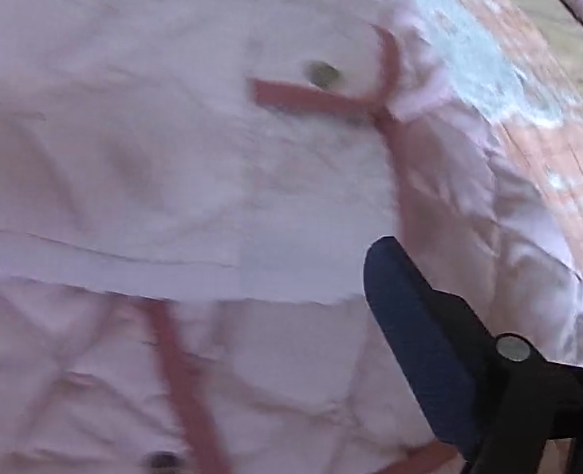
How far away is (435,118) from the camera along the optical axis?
0.999ft

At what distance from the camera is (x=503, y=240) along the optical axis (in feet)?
0.919

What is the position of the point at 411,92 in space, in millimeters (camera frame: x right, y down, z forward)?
(80, -89, 303)

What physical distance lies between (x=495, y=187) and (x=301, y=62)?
156 mm

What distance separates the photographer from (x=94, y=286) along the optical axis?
0.189 metres

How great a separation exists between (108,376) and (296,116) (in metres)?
0.137

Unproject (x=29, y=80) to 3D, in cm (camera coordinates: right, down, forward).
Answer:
(-10.6, -6.2, 17.2)

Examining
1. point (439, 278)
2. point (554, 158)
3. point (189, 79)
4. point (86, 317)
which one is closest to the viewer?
point (86, 317)

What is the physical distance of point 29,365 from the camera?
0.557 ft

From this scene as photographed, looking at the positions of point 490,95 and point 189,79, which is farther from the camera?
point 490,95

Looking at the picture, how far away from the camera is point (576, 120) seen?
16.96 inches

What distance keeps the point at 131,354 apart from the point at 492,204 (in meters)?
0.223

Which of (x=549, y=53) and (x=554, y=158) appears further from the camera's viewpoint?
(x=549, y=53)

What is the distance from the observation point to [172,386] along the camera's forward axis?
19.0 cm

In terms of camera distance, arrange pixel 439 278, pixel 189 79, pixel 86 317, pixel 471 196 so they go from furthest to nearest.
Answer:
1. pixel 471 196
2. pixel 439 278
3. pixel 189 79
4. pixel 86 317

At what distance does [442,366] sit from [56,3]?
211 mm

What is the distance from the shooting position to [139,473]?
17.0 cm

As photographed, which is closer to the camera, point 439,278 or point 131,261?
point 131,261

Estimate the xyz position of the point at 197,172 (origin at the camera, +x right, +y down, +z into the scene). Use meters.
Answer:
(-0.039, -0.026, 0.199)

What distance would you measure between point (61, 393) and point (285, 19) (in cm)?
21.1

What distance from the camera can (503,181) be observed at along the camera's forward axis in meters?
0.304

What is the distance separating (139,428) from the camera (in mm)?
178

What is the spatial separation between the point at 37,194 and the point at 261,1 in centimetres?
16.3
